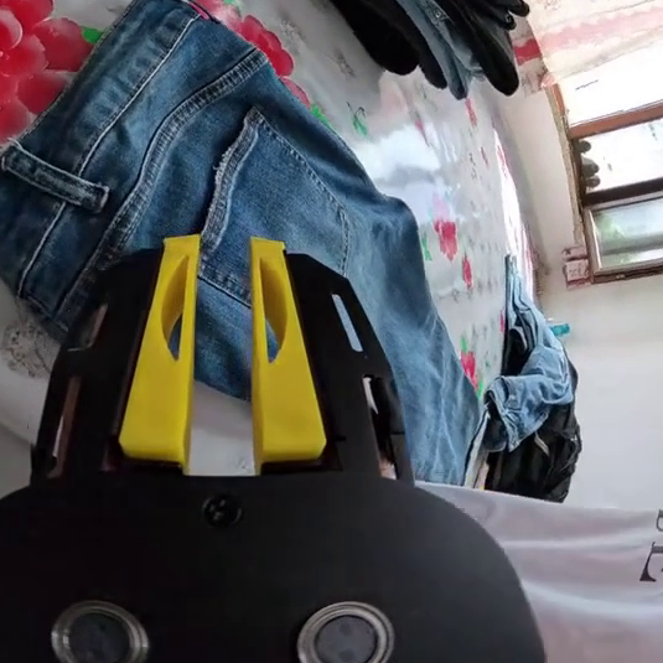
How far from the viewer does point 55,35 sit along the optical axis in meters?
0.12

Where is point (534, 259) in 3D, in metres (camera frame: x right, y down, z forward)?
(1.549, -0.434, 2.434)

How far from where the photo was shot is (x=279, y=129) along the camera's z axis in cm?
22.7

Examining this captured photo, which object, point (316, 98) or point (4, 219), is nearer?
point (4, 219)

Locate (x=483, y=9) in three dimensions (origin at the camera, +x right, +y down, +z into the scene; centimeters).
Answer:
(27.7, -44.7, 36.5)

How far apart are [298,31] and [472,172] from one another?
811mm

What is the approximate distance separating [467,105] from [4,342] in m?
1.45

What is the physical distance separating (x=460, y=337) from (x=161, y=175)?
0.70m

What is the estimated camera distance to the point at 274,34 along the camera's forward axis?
28.4cm

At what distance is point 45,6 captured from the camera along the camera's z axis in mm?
105

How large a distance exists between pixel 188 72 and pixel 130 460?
8.59 inches

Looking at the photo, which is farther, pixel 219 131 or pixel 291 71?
pixel 291 71

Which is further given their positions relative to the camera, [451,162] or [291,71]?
[451,162]

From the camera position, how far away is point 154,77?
146mm

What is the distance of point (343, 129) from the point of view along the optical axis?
38.8 cm

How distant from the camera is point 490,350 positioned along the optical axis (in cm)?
100.0

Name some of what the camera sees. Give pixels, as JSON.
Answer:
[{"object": "blue jeans", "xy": [190, 156]}]

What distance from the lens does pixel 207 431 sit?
0.779 feet
